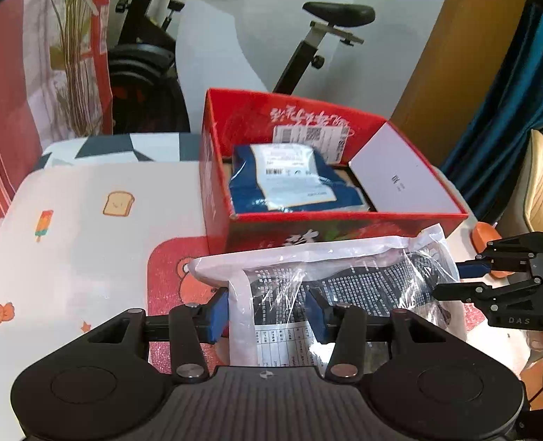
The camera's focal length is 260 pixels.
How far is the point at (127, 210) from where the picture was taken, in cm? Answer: about 30.2 cm
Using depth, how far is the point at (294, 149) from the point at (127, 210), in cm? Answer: about 24.6 cm
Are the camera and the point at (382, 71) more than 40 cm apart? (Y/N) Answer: Y
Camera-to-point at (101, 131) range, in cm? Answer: about 59.1 cm
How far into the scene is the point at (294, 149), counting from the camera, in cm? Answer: about 36.9 cm
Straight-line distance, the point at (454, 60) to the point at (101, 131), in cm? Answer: about 103.2 cm
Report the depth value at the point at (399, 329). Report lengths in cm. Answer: about 7.3 cm
